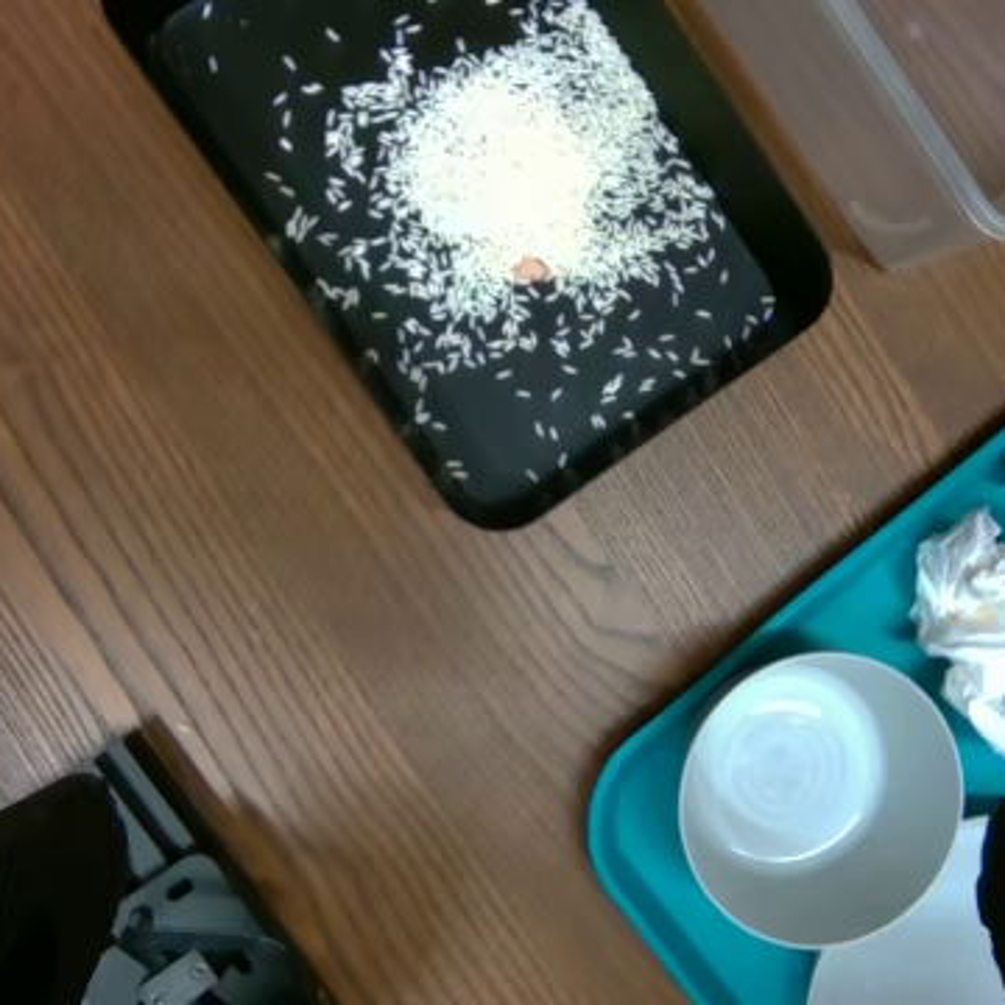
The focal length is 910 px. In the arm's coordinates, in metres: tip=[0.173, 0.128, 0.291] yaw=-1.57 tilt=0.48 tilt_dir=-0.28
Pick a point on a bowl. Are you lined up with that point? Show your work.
Bowl: pixel (822, 769)
Spot straight below the gripper: (453, 585)
Offset right in the image ~ 0.165 m
Offset up in the image ~ -0.082 m
Image right, in the arm's axes = (cos(yaw), sin(yaw)) = (cos(-1.57), sin(-1.57)) = (0.001, -1.000)
Image up, in the arm's axes = (-sin(yaw), cos(yaw)) = (1.000, 0.001)
Move = offset right * image right + offset up * image up = 0.165 * (0.001, -1.000) + (-0.082) * (1.000, 0.001) = (-0.082, -0.165) m
Target = tip + move = (0.173, 0.128) + (-0.082, -0.165) = (0.091, -0.037) m
Distance to move = sqrt((-0.082)**2 + (-0.165)**2) = 0.184 m
Lined up (within 0.02 m)? 0.184 >= 0.02, so no
